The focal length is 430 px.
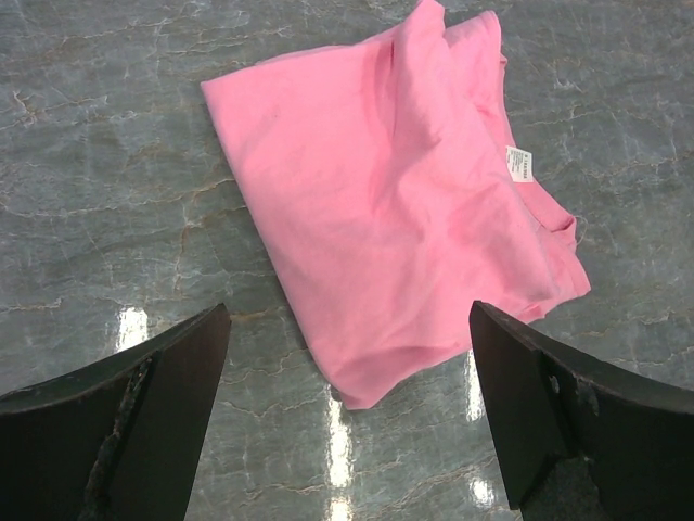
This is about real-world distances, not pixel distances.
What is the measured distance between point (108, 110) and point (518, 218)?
288 millimetres

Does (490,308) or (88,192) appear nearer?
(490,308)

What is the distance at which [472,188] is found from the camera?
0.974 ft

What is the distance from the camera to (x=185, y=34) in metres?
0.30

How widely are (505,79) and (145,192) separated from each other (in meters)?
0.32

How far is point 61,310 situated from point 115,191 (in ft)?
0.26

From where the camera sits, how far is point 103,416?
76mm

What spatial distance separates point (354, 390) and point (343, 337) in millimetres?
36

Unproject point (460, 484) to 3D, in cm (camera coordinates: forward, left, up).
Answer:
(32.1, -8.2, -16.9)

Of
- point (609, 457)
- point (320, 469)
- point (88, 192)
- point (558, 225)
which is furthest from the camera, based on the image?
point (558, 225)

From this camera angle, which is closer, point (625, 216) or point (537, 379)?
point (537, 379)

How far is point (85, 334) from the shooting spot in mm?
256

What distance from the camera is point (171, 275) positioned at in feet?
0.90

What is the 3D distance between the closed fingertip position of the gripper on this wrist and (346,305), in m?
0.13

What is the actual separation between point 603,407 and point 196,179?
0.902 ft

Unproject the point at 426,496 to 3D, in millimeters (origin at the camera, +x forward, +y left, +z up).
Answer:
(312, -54, -173)

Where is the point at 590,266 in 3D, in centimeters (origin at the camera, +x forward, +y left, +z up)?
(38.7, -21.8, -0.4)

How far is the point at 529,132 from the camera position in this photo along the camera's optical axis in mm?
383

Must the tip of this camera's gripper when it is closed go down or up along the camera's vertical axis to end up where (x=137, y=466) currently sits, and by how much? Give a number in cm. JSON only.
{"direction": "down", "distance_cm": 2.4}

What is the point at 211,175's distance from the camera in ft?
0.95

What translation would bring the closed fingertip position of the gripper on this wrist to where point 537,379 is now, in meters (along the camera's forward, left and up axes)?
(-0.054, -0.043, -0.008)

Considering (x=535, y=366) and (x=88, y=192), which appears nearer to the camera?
(x=535, y=366)

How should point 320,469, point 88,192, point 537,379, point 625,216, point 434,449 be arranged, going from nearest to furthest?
point 537,379
point 88,192
point 320,469
point 434,449
point 625,216

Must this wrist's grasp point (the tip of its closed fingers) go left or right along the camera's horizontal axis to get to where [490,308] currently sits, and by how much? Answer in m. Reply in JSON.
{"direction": "right", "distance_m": 0.046}

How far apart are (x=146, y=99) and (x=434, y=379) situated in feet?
0.94

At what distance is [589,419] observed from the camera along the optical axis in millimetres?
74

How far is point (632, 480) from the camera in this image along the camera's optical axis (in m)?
0.06
